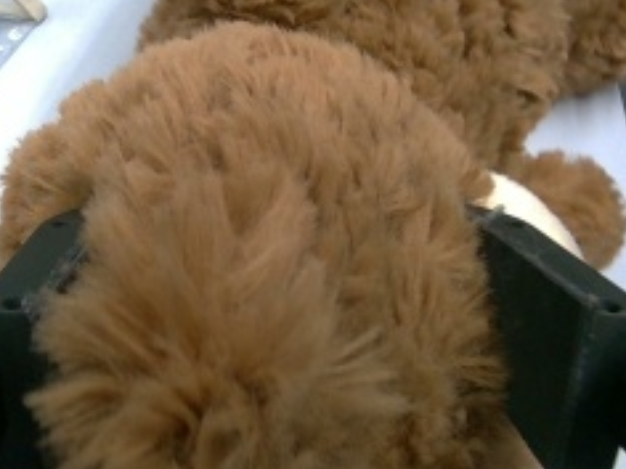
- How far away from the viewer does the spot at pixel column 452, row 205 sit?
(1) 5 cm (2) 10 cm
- (2) 10 cm
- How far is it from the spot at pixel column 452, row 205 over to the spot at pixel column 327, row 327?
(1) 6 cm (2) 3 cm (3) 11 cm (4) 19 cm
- (2) 3 cm
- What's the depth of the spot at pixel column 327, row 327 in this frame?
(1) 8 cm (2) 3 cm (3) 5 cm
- (1) 8 cm
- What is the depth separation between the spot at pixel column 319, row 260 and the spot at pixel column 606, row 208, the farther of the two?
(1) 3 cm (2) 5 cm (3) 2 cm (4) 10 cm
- (4) 10 cm
